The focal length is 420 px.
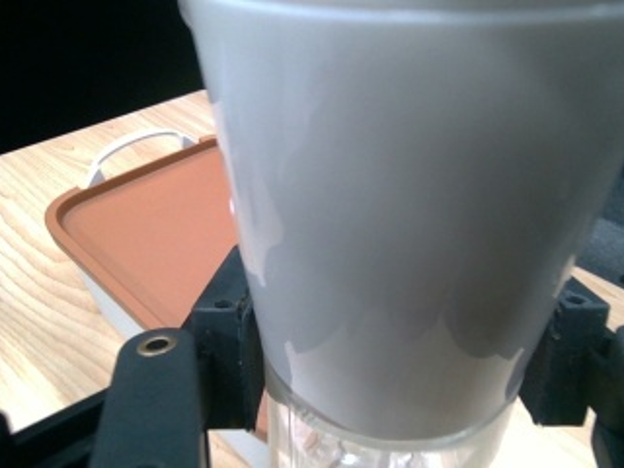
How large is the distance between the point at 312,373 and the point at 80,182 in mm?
505

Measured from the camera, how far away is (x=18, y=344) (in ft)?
1.107

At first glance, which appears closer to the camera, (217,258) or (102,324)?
(217,258)

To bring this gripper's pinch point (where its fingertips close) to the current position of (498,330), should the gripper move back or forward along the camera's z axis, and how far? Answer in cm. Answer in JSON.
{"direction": "back", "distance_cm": 5.3}

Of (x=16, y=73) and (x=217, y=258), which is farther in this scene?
(x=16, y=73)

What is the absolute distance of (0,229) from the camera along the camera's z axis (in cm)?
43.1

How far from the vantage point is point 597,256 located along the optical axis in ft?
4.441

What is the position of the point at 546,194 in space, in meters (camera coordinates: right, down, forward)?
(0.025, -0.004, 0.044)

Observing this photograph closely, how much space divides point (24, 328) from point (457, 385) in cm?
38.0

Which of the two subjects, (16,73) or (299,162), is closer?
(299,162)

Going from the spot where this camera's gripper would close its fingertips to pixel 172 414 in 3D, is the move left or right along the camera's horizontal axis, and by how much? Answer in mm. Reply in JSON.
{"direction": "left", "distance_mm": 34}

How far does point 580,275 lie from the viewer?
42.8 cm

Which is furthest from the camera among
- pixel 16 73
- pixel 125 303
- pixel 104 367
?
pixel 16 73

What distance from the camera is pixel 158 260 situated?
0.948 feet

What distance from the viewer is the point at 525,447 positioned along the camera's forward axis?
0.293 m

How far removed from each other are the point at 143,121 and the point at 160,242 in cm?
37.0

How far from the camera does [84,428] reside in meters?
0.066

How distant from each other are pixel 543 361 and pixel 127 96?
1.193 m

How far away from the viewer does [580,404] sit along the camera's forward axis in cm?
7.6

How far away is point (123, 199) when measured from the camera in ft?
1.088

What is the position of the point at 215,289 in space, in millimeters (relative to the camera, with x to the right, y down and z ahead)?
(-18, 11, 83)

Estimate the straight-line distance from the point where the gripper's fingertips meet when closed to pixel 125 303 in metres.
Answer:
0.190

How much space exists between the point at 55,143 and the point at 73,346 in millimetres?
324

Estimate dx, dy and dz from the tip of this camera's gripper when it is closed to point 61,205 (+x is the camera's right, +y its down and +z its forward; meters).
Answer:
(-0.194, -0.029, 0.199)

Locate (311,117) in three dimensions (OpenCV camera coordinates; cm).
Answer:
(0.0, -1.1, 4.2)

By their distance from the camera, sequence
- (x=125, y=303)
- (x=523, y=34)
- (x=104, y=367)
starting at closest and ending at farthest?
(x=523, y=34)
(x=125, y=303)
(x=104, y=367)
